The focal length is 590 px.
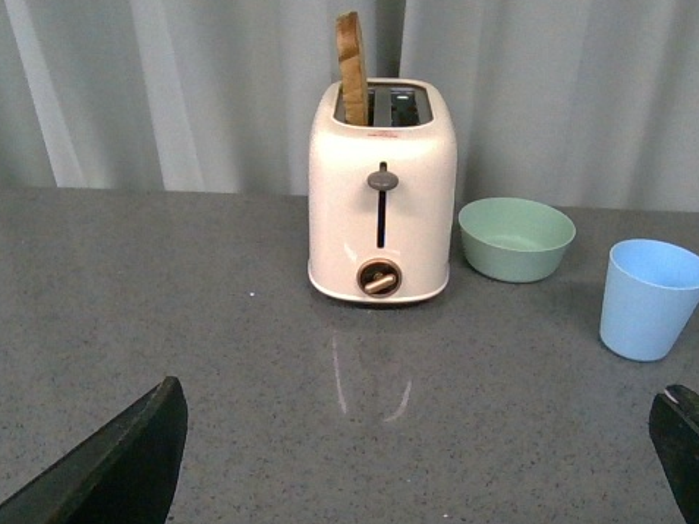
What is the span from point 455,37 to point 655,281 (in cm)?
34.2

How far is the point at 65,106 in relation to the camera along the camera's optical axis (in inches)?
28.16

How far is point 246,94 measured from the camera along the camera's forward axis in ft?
2.397

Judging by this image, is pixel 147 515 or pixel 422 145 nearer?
pixel 147 515

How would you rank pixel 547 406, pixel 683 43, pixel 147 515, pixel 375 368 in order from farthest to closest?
pixel 683 43, pixel 375 368, pixel 547 406, pixel 147 515

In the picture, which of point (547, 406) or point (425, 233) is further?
point (425, 233)

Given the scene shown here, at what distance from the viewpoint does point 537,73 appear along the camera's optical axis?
2.177 feet

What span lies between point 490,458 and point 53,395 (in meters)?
0.330

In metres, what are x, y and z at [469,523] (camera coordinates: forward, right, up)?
(0.350, 0.073, -0.160)

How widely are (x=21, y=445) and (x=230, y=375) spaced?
0.152 meters

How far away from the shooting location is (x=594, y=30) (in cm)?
63.3

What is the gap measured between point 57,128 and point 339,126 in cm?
43.0

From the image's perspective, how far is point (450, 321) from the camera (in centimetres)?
53.7

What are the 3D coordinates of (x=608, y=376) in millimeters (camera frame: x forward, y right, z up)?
(469, 212, -94)

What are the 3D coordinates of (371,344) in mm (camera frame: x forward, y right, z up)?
(505, 19, -72)

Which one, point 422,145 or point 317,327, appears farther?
point 317,327

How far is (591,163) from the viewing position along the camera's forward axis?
73.6cm

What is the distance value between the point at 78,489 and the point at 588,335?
1.683 ft

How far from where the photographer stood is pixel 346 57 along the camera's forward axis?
50.2 centimetres

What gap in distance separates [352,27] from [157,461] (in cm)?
47.1

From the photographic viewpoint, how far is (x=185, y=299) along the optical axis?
0.565 metres

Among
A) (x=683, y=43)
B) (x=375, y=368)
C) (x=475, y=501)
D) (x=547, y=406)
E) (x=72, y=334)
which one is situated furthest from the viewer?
(x=683, y=43)

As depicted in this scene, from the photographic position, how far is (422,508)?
0.359m
